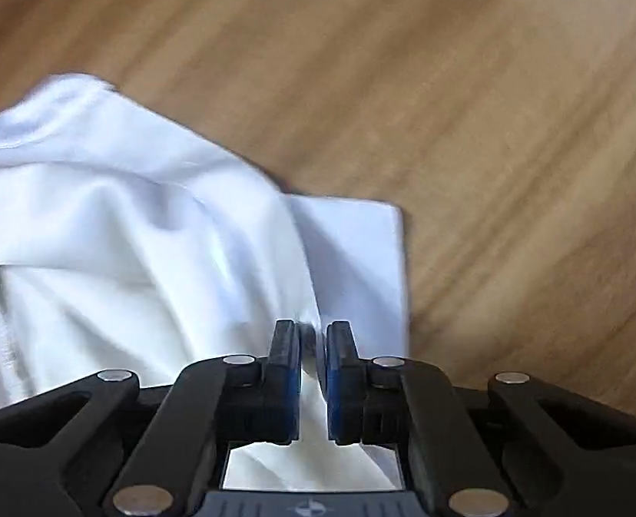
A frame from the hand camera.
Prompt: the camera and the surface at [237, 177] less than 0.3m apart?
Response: yes

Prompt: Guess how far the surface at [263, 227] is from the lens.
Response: Roughly 0.200m from the viewpoint.

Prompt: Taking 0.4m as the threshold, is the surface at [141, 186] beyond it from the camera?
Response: no

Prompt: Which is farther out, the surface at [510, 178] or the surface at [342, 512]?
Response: The surface at [510, 178] is further away.

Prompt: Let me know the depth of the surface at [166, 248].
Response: The depth is 0.200m.

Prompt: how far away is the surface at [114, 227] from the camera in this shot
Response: Depth: 0.209m.

